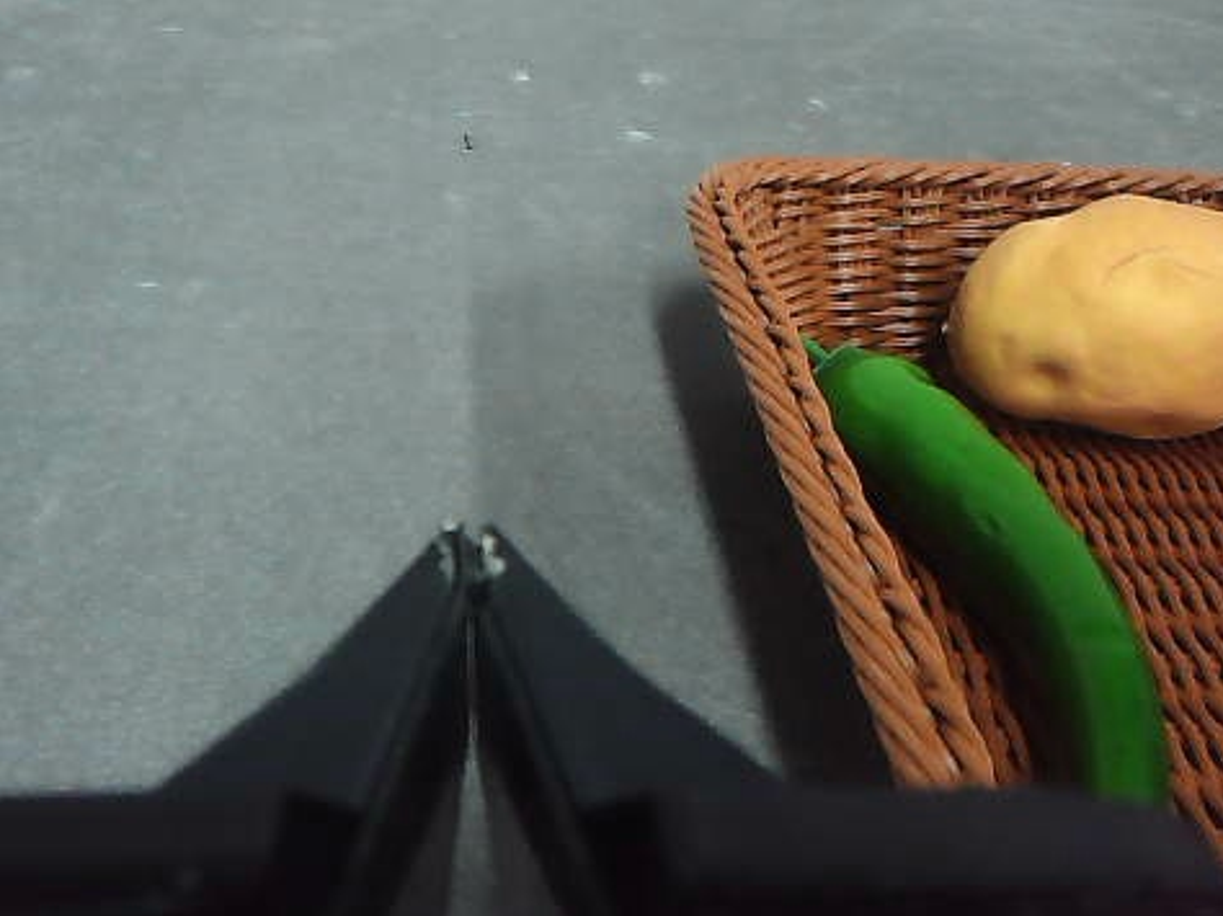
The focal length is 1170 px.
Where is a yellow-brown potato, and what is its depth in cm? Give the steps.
Pixel: (1118, 316)
Edge pixels: (1112, 197), (1112, 432)
Apparent span = 432 − 197 = 235 px
Actual span ≈ 6.4 cm
Depth = focal length × actual span ÷ apparent span = 1170 × 6.4 ÷ 235 = 31.9 cm
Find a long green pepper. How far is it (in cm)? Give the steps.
Pixel: (963, 496)
Edge pixels: (863, 349), (1167, 788)
Apparent span = √((1167 − 863)² + (788 − 349)²) = 534 px
Actual span ≈ 12.5 cm
Depth = focal length × actual span ÷ apparent span = 1170 × 12.5 ÷ 534 = 27.4 cm
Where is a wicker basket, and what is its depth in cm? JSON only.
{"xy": [839, 251], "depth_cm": 36.2}
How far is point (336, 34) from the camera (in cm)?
61.6
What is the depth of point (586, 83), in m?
0.570
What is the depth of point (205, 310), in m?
0.390
